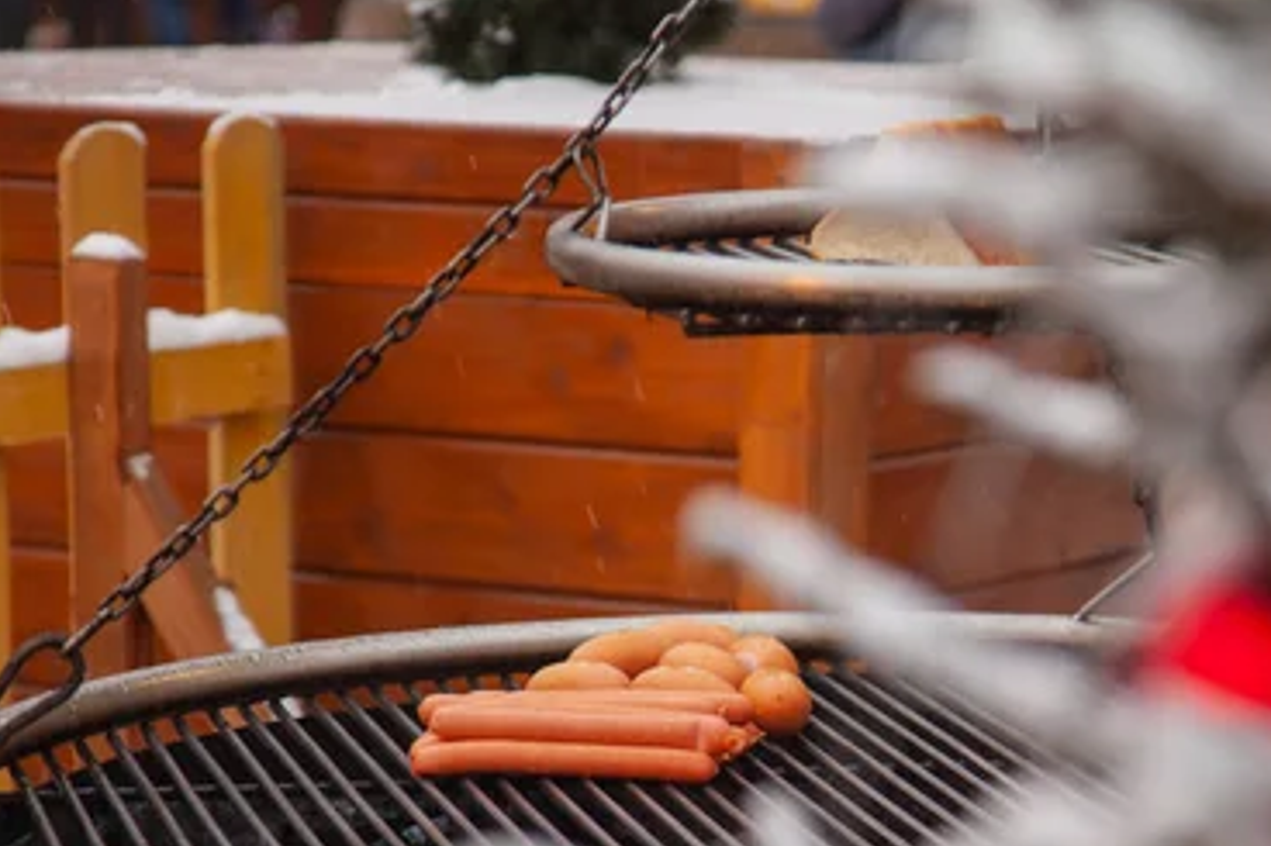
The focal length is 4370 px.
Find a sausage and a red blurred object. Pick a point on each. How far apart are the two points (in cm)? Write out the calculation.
Sausage: pixel (595, 699), depth ≈ 236.1 cm
Red blurred object: pixel (1265, 661), depth ≈ 126.8 cm
Gap across the image ≈ 24.9 cm
Depth gap = 236.1 - 126.8 = 109.3 cm
Total distance = √(gap across the image² + depth gap²) = √(24.9² + 109.3²) = 112.1 cm
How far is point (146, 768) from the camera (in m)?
2.387
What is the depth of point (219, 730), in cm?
244.8
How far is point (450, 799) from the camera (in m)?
2.342
